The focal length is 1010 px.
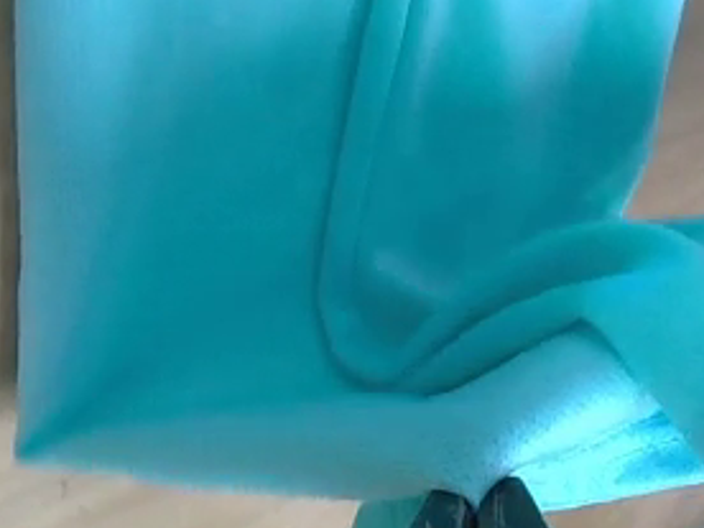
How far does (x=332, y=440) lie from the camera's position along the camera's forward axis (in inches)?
6.34

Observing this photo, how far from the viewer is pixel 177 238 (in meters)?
0.204

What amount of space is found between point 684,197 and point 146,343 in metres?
0.236

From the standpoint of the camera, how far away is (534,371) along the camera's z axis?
6.44 inches

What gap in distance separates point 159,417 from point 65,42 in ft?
0.240

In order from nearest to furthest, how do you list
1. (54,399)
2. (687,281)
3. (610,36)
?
(687,281) → (54,399) → (610,36)

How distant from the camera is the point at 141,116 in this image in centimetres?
18.6

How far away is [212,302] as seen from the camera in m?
0.217

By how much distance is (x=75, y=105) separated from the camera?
0.176m

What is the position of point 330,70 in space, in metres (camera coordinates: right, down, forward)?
(-0.004, -0.040, 0.214)

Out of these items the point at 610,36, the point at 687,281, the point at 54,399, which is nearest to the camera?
the point at 687,281

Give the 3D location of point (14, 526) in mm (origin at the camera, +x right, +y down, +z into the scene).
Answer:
(-71, 56, 219)

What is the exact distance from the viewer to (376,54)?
0.715 feet

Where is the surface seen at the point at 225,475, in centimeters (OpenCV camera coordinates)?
(-2.2, 3.8, 18.2)

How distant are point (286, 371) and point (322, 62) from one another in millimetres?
68

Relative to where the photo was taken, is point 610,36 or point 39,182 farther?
point 610,36

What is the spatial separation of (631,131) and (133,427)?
168mm

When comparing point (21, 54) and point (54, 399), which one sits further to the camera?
point (54, 399)

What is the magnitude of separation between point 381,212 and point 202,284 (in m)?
0.048

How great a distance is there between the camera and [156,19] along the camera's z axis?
180 millimetres

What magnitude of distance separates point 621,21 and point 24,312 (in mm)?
168

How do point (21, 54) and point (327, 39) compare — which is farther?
point (327, 39)

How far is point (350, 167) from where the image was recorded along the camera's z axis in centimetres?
22.7
